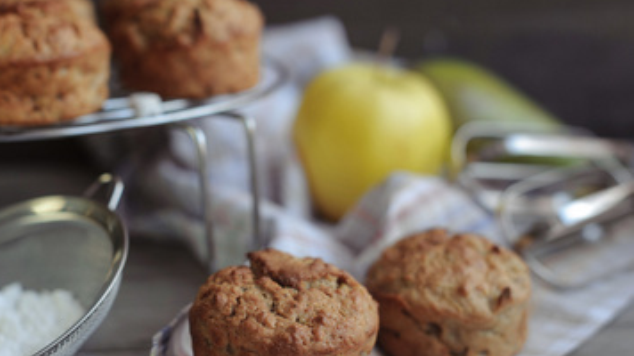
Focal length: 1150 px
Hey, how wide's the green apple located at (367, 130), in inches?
3.0 in.
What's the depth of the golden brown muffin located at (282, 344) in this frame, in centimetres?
39.5 cm.
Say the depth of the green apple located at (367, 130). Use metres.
0.555 m.
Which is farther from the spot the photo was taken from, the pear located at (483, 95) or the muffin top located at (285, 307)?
The pear.
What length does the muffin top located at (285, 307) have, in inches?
2.5 in.
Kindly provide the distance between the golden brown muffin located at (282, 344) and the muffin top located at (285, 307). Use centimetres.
1.6 cm.
